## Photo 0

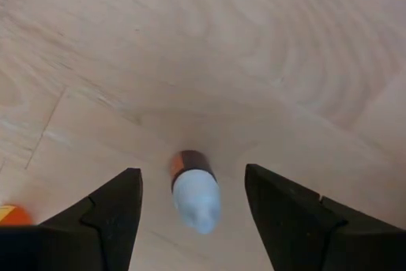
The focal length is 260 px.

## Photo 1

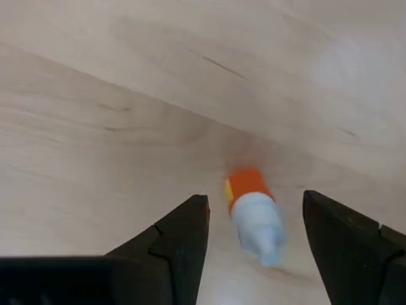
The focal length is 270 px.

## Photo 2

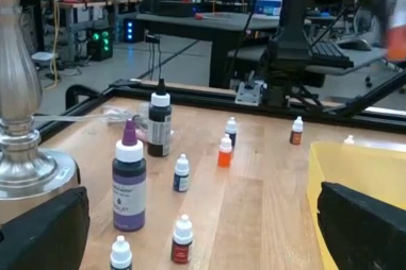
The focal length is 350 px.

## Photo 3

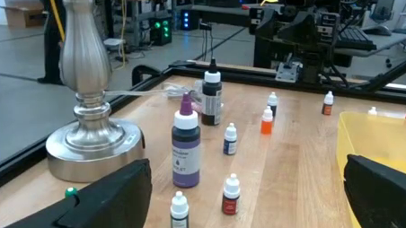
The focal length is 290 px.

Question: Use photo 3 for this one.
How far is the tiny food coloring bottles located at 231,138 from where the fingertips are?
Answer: I estimate 0.327 m.

